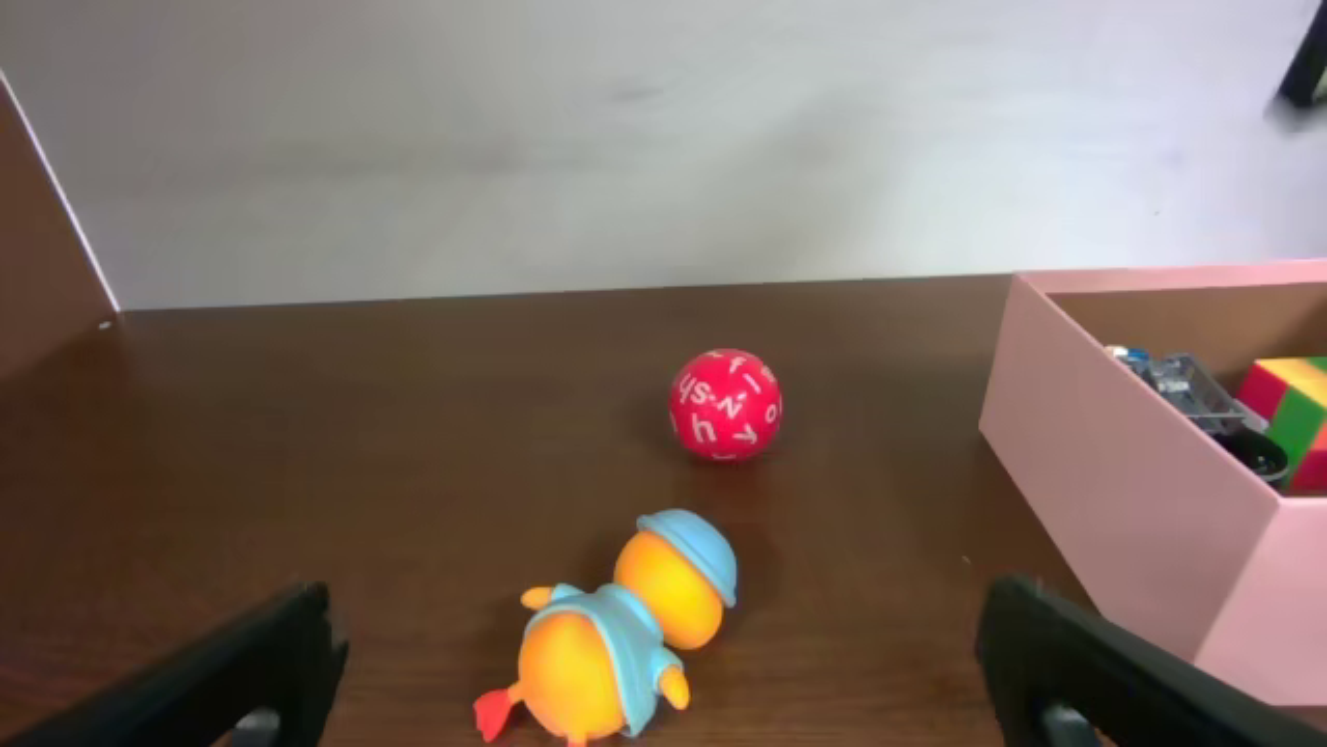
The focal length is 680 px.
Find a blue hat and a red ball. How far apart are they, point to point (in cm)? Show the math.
Blue hat: at (689, 532), depth ~ 28.6 cm
Red ball: at (726, 403), depth ~ 36.9 cm
Difference in the image plane ~ 5.6 cm
Depth difference = 36.9 - 28.6 = 8.3 cm
Distance = sqrt(difference in the image plane**2 + depth difference**2) = sqrt(5.6**2 + 8.3**2) = 10.0 cm
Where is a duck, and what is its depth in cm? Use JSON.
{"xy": [596, 662], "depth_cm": 23.7}
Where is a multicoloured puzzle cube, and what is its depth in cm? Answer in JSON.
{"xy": [1282, 393], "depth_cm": 34.5}
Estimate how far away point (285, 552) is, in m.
0.357
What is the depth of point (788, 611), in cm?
30.5
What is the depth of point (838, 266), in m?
0.630
